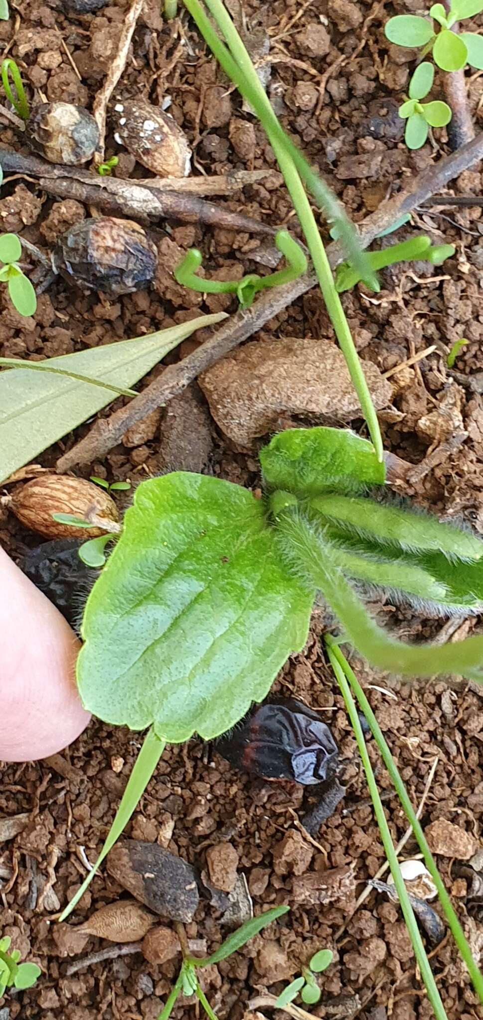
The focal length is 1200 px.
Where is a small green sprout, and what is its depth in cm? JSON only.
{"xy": [248, 281], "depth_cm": 14.8}
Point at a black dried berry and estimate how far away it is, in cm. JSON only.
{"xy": [282, 744], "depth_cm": 15.1}
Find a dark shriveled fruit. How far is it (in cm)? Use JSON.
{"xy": [106, 256], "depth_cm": 15.1}
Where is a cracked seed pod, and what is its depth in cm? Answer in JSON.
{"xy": [62, 502], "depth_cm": 14.9}
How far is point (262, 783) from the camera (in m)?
0.154
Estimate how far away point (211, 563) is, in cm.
14.5
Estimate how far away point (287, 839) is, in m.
0.153
